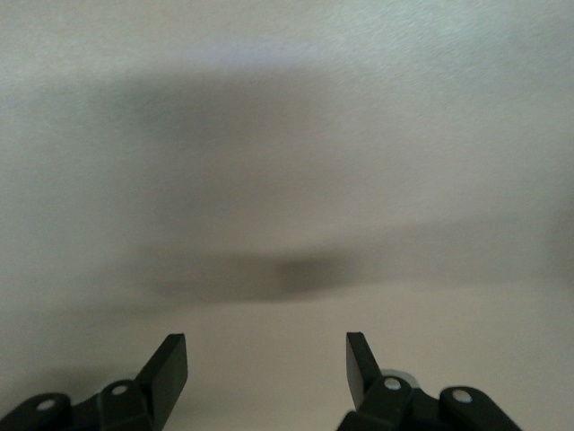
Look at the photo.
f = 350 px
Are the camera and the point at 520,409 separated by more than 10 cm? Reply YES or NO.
YES
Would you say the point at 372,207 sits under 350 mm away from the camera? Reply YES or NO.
YES
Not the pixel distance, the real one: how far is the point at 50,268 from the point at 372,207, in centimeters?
I'd say 20.0 cm.
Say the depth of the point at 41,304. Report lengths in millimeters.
The camera is 227 mm from the point at 41,304.
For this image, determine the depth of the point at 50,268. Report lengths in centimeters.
The depth is 21.5 cm.
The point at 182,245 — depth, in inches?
8.1 in.
